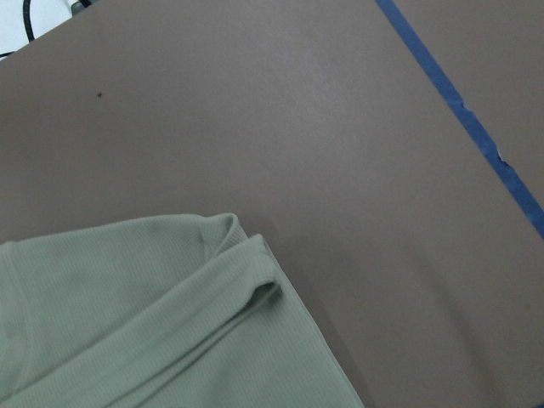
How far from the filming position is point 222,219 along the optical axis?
0.852ft

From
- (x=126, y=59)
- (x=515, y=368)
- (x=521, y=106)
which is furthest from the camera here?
(x=126, y=59)

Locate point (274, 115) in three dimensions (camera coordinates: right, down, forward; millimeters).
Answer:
(1, -62, 277)

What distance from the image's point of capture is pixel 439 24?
27.0 cm

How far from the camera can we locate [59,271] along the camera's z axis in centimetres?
27.9

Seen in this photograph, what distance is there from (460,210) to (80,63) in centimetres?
30.1

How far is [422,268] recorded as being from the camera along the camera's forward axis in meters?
0.240

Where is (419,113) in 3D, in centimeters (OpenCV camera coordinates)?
(9.7, -5.9, 26.0)

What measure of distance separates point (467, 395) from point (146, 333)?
0.198m

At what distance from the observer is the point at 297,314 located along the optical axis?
9.69 inches

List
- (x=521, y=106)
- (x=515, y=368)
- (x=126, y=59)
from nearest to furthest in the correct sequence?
(x=515, y=368) → (x=521, y=106) → (x=126, y=59)

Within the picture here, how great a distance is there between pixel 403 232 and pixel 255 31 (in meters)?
0.180

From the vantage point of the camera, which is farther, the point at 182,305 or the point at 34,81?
the point at 34,81

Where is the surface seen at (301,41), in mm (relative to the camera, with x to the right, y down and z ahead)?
(20, -117, 285)

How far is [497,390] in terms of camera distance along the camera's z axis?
0.221m

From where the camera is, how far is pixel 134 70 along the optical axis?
0.303m

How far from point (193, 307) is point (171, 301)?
0.63 inches

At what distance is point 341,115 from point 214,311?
0.509 feet

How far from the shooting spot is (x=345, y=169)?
0.855 feet

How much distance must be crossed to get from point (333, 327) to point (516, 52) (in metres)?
0.215

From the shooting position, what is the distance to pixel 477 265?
0.236 meters

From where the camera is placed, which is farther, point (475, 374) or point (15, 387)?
point (15, 387)
